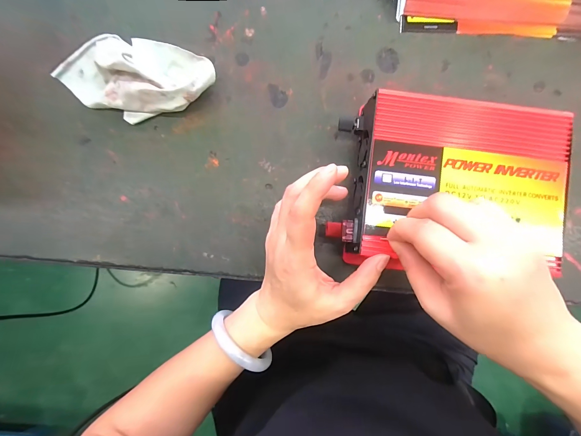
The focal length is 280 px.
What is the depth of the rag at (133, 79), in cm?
28.2
